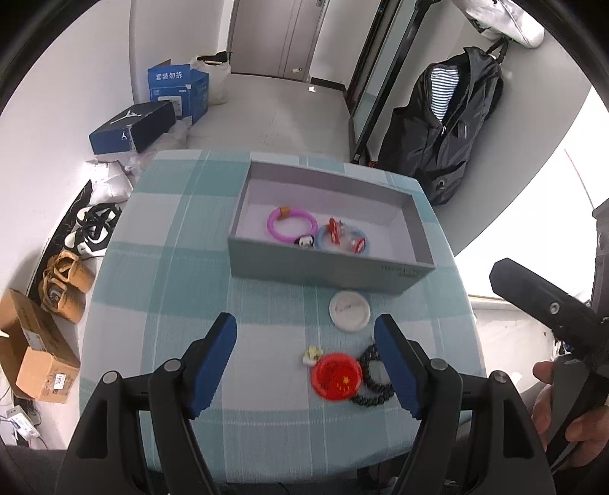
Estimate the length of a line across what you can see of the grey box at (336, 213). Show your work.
Real size ≈ 11.7 cm
Endpoints: (326, 287), (343, 171)
Apparent size = √((343 − 326)² + (287 − 171)²) = 117 px
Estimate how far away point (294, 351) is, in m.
0.190
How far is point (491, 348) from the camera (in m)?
0.758
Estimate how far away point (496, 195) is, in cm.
35.0
